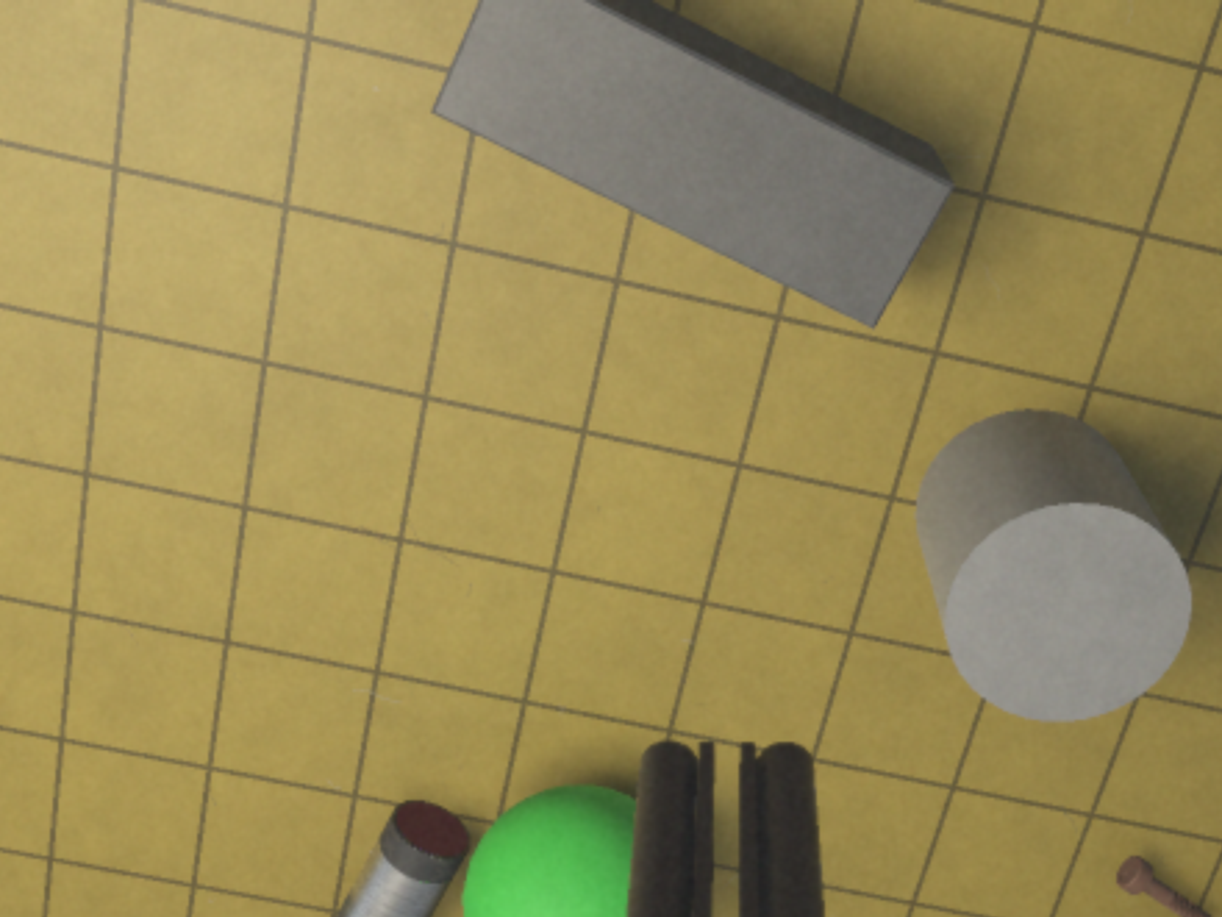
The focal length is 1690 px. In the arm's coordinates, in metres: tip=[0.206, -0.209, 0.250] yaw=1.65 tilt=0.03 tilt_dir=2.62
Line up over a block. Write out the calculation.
Block: at (701, 143)
Spot straight below the gripper: (714, 178)
Offset right in the image ≈ -0.003 m
Offset up in the image ≈ 0.008 m
Image right, in the arm's axes = (cos(yaw), sin(yaw)) = (cos(1.65), sin(1.65)) = (-0.079, 0.997)
Image up, in the arm's axes = (-sin(yaw), cos(yaw)) = (-0.997, -0.079)
Move = offset right * image right + offset up * image up = -0.003 * (-0.079, 0.997) + 0.008 * (-0.997, -0.079) = (-0.008, -0.004) m
Target = tip + move = (0.206, -0.209) + (-0.008, -0.004) = (0.198, -0.213) m
Length of the move = sqrt((-0.008)^2 + (-0.004)^2) = 0.009 m
Lined up already (within 0.02 m)? 0.009 < 0.02, so yes
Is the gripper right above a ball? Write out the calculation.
Ball: at (554, 893)
Spot straight below the gripper: (714, 178)
Offset right in the image ≈ -0.044 m
Offset up in the image ≈ -0.196 m
Image right, in the arm's axes = (cos(yaw), sin(yaw)) = (cos(1.65), sin(1.65)) = (-0.079, 0.997)
Image up, in the arm's axes = (-sin(yaw), cos(yaw)) = (-0.997, -0.079)
Move = offset right * image right + offset up * image up = -0.044 * (-0.079, 0.997) + (-0.196) * (-0.997, -0.079) = (0.199, -0.028) m
Target = tip + move = (0.206, -0.209) + (0.199, -0.028) = (0.405, -0.237) m
Length of the move = sqrt(0.199^2 + (-0.028)^2) = 0.201 m
Lined up (within 0.02 m)? 0.201 >= 0.02, so no
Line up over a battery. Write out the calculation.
Battery: at (398, 887)
Spot straight below the gripper: (714, 178)
Offset right in the image ≈ -0.094 m
Offset up in the image ≈ -0.219 m
Image right, in the arm's axes = (cos(yaw), sin(yaw)) = (cos(1.65), sin(1.65)) = (-0.079, 0.997)
Image up, in the arm's axes = (-sin(yaw), cos(yaw)) = (-0.997, -0.079)
Move = offset right * image right + offset up * image up = -0.094 * (-0.079, 0.997) + (-0.219) * (-0.997, -0.079) = (0.226, -0.076) m
Target = tip + move = (0.206, -0.209) + (0.226, -0.076) = (0.432, -0.285) m
Length of the move = sqrt(0.226^2 + (-0.076)^2) = 0.238 m
Lined up already (within 0.02 m)? 0.238 >= 0.02, so no
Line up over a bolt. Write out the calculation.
Bolt: at (1142, 879)
Spot straight below the gripper: (714, 178)
Offset right in the image ≈ 0.133 m
Offset up in the image ≈ -0.227 m
Image right, in the arm's axes = (cos(yaw), sin(yaw)) = (cos(1.65), sin(1.65)) = (-0.079, 0.997)
Image up, in the arm's axes = (-sin(yaw), cos(yaw)) = (-0.997, -0.079)
Move = offset right * image right + offset up * image up = 0.133 * (-0.079, 0.997) + (-0.227) * (-0.997, -0.079) = (0.216, 0.151) m
Target = tip + move = (0.206, -0.209) + (0.216, 0.151) = (0.422, -0.058) m
Length of the move = sqrt(0.216^2 + 0.151^2) = 0.264 m
Lined up already (within 0.02 m)? 0.264 >= 0.02, so no
